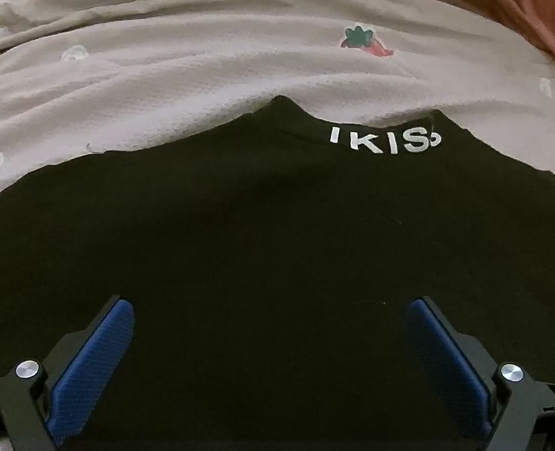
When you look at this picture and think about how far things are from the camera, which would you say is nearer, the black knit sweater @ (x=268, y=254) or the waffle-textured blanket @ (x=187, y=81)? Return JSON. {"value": "black knit sweater"}
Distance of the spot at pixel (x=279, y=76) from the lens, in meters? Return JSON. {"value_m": 0.254}
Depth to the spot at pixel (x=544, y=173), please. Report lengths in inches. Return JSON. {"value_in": 9.0}
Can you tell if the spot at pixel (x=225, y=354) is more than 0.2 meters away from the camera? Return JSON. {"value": false}
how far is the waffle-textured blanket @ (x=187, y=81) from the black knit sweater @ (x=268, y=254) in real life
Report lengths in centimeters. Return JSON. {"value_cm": 16.4}
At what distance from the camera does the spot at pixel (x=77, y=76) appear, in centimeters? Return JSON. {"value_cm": 24.3}
